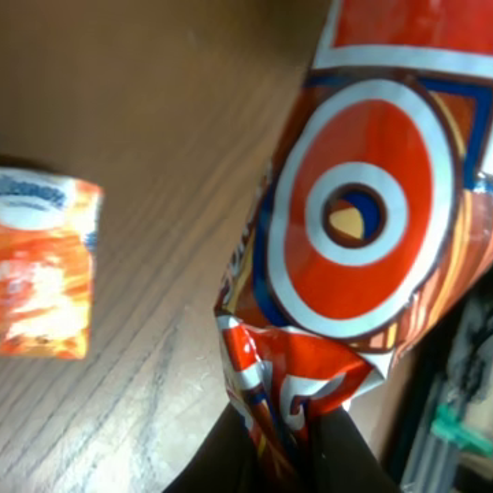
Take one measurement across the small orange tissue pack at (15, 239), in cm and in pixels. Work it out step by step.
True span ≈ 7.0 cm
Edges: (6, 355), (22, 168)
Span in pixels = √((22 - 6)² + (355 - 168)²) = 188 px
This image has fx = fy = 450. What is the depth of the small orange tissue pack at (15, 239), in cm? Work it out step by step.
Depth = focal length × true span / span in pixels = 450 × 7.0 / 188 = 16.8 cm
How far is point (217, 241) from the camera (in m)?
0.256
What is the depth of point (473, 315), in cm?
37.0
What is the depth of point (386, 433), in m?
0.333
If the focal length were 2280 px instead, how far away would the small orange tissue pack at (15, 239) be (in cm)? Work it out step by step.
Depth = focal length × true span / span in pixels = 2280 × 7.0 / 188 = 84.9 cm
